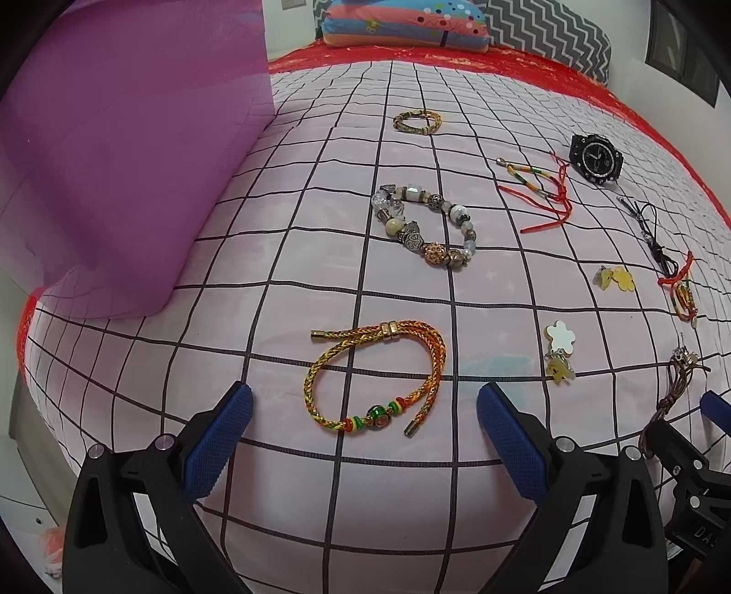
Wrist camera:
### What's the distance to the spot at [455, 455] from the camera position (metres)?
0.097 metres

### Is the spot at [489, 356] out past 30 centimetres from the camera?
no

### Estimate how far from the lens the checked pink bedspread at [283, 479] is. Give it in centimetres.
9.4 centimetres

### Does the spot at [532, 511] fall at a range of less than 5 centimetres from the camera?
no

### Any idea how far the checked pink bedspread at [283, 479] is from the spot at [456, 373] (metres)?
0.086 metres

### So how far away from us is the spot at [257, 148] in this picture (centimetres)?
22.7 centimetres

